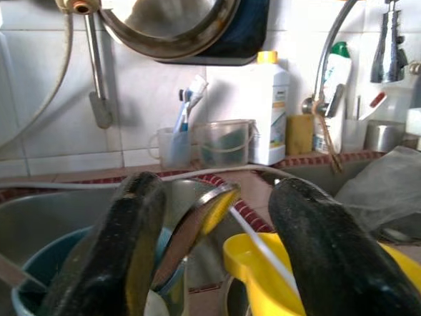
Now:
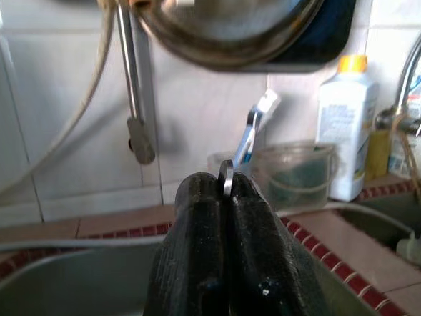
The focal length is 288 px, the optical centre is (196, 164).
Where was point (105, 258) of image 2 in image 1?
[72, 198]
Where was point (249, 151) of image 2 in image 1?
[185, 123]
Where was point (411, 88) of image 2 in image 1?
[325, 79]
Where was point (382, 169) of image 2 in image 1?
[307, 146]
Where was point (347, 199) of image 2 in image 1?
[266, 163]
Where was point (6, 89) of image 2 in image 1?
[3, 71]
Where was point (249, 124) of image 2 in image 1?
[182, 99]
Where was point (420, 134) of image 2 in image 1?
[328, 115]
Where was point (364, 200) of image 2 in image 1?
[286, 167]
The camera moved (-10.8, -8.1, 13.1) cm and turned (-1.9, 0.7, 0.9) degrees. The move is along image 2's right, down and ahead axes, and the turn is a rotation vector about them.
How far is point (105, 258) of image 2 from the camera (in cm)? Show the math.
In image 1: (72, 198)
Lens distortion: small
With the camera's turn undone = (72, 198) rotated by (1.9, -0.7, -0.9) degrees = (69, 190)
Parallax in y = 190 − 258 = -68 px
Pixels from centre = 190 − 164 = 26 px
Depth = (focal length × move down − pixels from centre × move ahead) ÷ parallax = (288 × (-8.1) − 26 × 13.1) ÷ (-68) = (-2332.8 − 340.6) ÷ (-68) = -2673.4 ÷ (-68) = 39.3 cm
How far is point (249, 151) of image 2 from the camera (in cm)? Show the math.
In image 1: (185, 123)
Lens distortion: small
With the camera's turn undone = (185, 123) rotated by (1.9, -0.7, -0.9) degrees = (181, 113)
Parallax in x = 181 − 249 = -68 px
Pixels from centre = 181 − 196 = -15 px
Depth = (focal length × move right − pixels from centre × move ahead) ÷ parallax = (288 × (-10.8) − (-15) × 13.1) ÷ (-68) = (-3110.4 − (-196.5)) ÷ (-68) = -2913.9 ÷ (-68) = 42.9 cm
